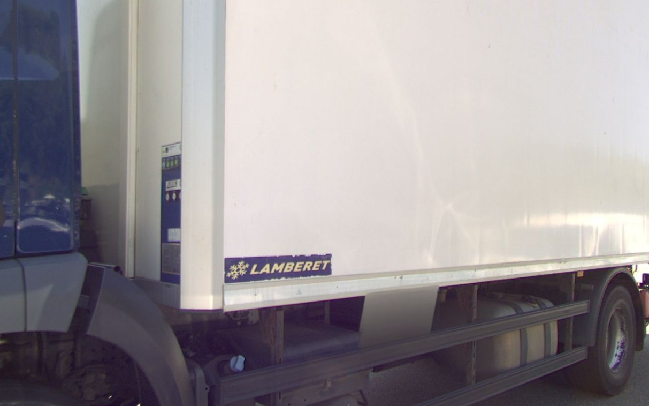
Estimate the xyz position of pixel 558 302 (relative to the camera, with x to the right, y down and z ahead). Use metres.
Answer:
(2.07, 0.86, 4.87)

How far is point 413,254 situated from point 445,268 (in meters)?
0.25

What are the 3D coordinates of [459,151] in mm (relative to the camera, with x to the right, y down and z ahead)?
(775, -281, 3171)

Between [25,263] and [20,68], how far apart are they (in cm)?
60

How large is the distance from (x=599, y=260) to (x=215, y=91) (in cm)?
376

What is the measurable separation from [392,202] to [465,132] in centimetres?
78

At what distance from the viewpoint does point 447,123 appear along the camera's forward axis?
3077 millimetres

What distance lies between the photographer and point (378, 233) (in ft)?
8.74

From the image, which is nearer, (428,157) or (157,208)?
(157,208)

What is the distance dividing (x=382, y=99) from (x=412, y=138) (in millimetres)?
297

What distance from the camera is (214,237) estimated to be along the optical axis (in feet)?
6.67

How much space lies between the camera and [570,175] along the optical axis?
4178 millimetres

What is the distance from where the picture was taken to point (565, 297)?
491 cm

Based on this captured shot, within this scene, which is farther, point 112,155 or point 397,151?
point 397,151

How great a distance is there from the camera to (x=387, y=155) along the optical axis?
2734mm

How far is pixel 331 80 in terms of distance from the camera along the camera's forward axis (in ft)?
8.04

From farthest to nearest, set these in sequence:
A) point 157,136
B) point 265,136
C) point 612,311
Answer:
point 612,311
point 157,136
point 265,136

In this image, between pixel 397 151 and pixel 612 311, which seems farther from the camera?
pixel 612 311

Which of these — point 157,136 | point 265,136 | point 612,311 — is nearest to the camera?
point 265,136

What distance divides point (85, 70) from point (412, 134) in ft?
5.51

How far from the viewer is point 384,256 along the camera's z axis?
8.82 feet

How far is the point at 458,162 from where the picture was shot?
3172mm

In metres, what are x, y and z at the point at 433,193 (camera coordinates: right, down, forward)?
(0.59, -0.05, 2.98)
